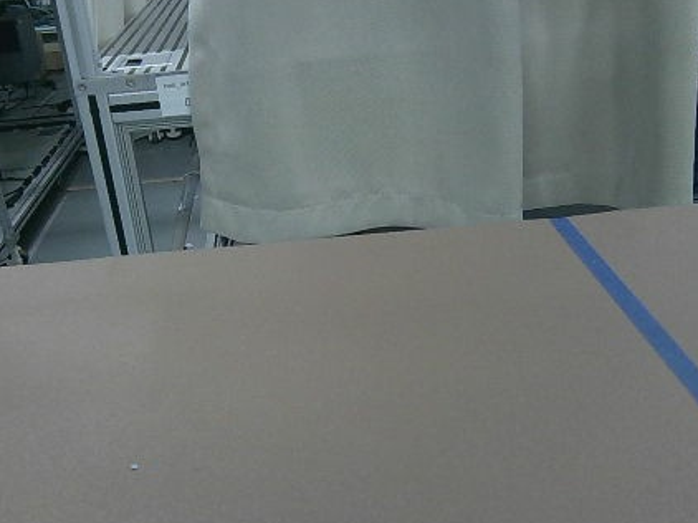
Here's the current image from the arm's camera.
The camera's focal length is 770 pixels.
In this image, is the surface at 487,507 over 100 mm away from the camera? yes
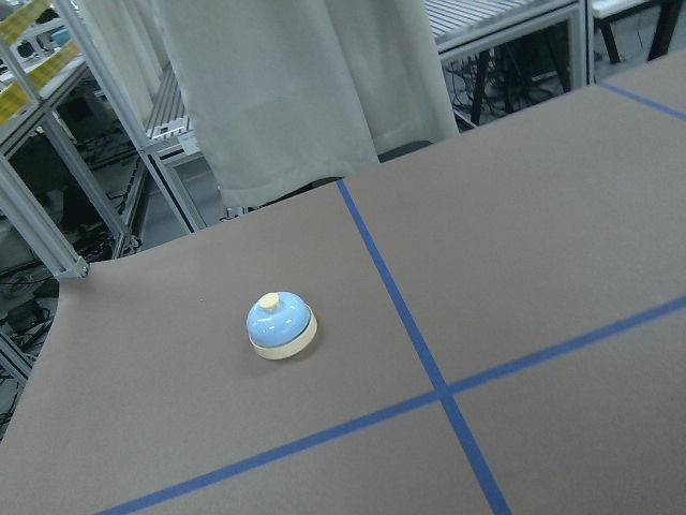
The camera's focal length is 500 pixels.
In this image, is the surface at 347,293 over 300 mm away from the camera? yes
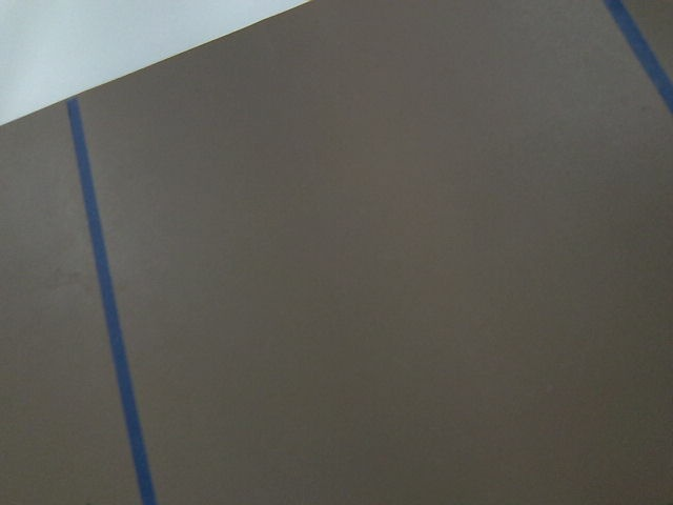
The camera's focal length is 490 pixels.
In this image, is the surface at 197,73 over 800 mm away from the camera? no
